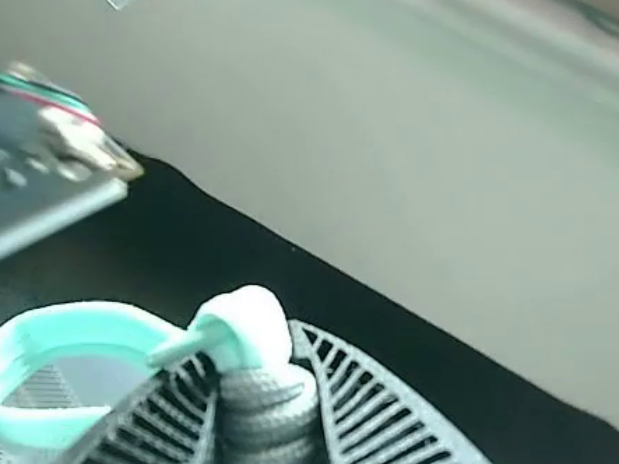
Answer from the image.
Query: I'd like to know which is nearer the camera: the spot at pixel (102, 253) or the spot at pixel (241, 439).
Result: The spot at pixel (241, 439).
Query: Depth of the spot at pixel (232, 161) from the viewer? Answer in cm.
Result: 49.3 cm.
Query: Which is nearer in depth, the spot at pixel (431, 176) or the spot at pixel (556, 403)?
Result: The spot at pixel (431, 176).
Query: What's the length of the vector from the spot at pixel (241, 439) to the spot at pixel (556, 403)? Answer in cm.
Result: 45.7 cm.
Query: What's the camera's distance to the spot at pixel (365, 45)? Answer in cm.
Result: 38.0 cm.
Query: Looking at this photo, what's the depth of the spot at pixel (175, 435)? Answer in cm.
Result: 9.4 cm.
